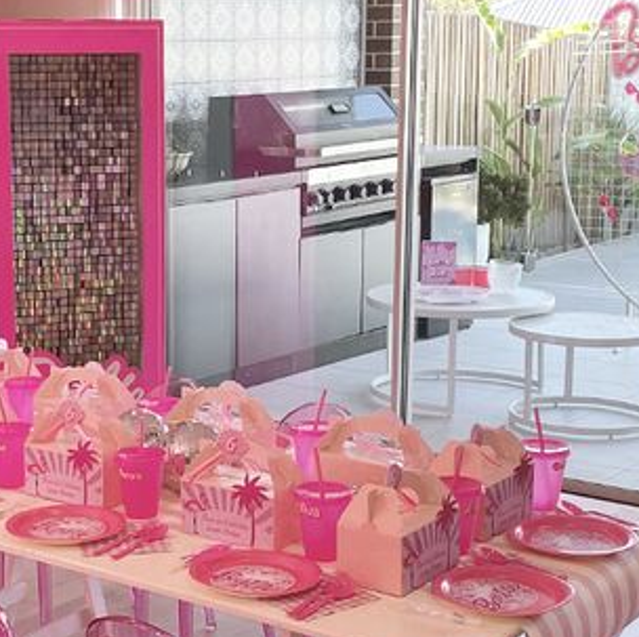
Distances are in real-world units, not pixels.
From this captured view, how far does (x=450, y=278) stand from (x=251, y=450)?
3082 mm

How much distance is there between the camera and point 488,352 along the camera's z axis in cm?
643

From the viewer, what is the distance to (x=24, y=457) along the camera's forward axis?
3.69 meters

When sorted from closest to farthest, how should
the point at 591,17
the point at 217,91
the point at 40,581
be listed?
the point at 40,581
the point at 591,17
the point at 217,91

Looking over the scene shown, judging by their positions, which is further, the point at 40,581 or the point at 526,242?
the point at 526,242

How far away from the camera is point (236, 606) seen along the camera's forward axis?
3.04 m

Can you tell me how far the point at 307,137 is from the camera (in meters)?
6.82

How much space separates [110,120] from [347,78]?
3.35 ft

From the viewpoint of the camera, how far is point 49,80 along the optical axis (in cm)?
658

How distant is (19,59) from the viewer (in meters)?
6.50

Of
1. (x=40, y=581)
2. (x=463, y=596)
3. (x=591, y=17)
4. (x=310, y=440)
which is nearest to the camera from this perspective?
(x=463, y=596)

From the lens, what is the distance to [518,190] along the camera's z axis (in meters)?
6.24

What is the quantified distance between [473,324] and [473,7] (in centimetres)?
124

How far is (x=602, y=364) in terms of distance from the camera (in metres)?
6.16

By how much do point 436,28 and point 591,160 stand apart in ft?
2.71

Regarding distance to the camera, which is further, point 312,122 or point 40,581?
point 312,122

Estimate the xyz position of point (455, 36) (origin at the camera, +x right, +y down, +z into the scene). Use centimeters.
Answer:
(52, -109, 627)

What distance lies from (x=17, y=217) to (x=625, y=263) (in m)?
2.45

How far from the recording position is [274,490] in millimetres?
3327

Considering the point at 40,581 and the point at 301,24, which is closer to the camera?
the point at 40,581

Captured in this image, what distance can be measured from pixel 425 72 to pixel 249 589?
144 inches

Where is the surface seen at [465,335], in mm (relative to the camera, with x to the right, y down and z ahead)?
(581, 69, 6482)

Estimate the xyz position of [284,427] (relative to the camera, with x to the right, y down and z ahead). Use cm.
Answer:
(-9, 27, 397)
